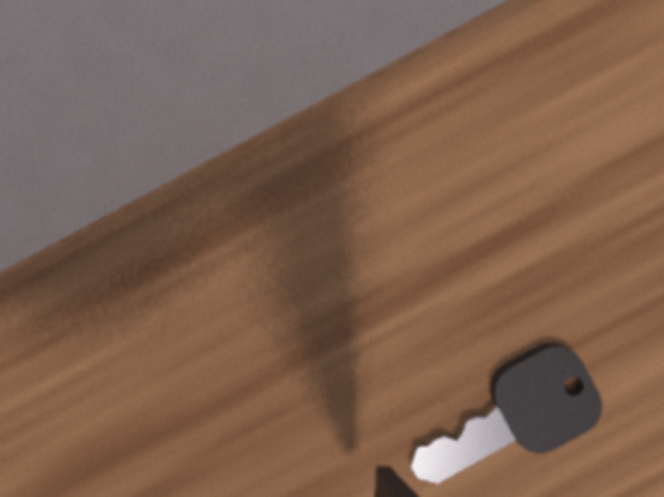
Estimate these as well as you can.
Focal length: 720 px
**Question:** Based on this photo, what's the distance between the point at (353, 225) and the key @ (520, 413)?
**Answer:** approx 5.1 cm

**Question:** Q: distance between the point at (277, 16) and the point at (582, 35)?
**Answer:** Around 86.7 cm.

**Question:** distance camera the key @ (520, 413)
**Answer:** 15.8 cm.

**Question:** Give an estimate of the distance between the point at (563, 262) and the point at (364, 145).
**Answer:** 4.8 cm or so.

